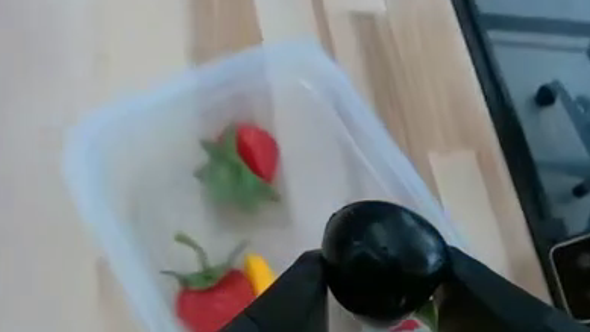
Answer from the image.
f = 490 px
Along the camera's viewing axis, the open tupperware seen at x=149, y=135 is 9.8 in out.
The spot at x=328, y=199 has a depth from the camera of 10.1 in.
The spot at x=410, y=65 lies at roughly 12.2 in from the camera.
The range from the camera to the spot at x=37, y=276 is 8.3 in.
The range from the camera to the spot at x=0, y=246 is 8.4 in.
The distance from the camera to the spot at x=404, y=188 comes out to 10.7 in.
